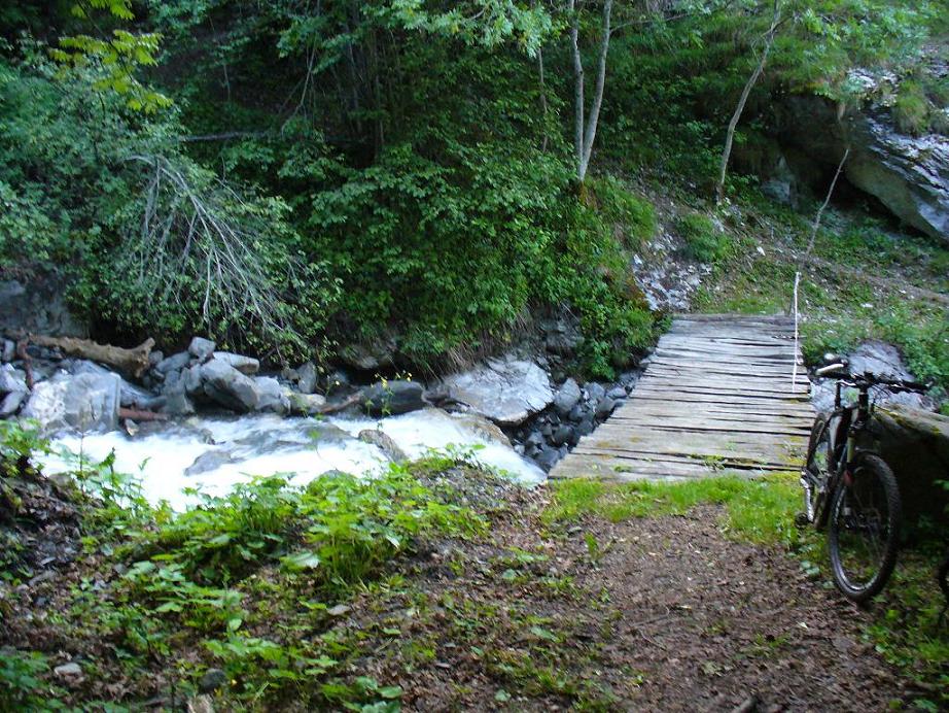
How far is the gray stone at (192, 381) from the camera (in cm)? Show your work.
Opposite edges: (193, 365), (195, 395)
Actual span ≈ 32.5 cm
Span in the image = sqrt((195 - 193)^2 + (395 - 365)^2) = 30 px
Focal length ≈ 720 px
Depth = focal length * actual span / span in the image = 720 * 32.5 / 30 = 780.0 cm
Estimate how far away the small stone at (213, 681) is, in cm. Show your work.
Opposite edges: (197, 680), (226, 680)
Actual span ≈ 10.3 cm
Span in the image = 226 - 197 = 29 px
Depth = focal length * actual span / span in the image = 720 * 10.3 / 29 = 255.7 cm
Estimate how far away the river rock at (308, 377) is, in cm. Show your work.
Opposite edges: (309, 361), (309, 393)
Actual span ≈ 38.3 cm
Span in the image = 393 - 361 = 32 px
Depth = focal length * actual span / span in the image = 720 * 38.3 / 32 = 861.7 cm
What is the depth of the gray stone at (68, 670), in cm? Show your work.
Opposite edges: (53, 670), (81, 669)
Actual span ≈ 10.1 cm
Span in the image = sqrt((81 - 53)^2 + (670 - 669)^2) = 28 px
Depth = focal length * actual span / span in the image = 720 * 10.1 / 28 = 259.7 cm
